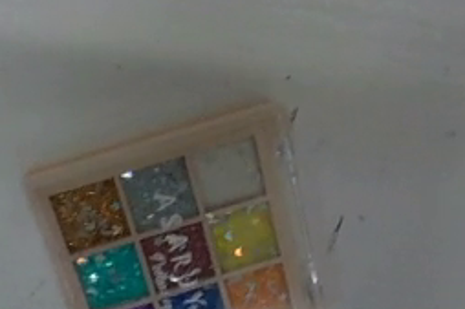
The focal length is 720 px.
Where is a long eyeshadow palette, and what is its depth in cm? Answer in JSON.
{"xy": [171, 229], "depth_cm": 19.8}
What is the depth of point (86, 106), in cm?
18.5
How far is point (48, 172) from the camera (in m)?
0.189
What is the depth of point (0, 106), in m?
0.182
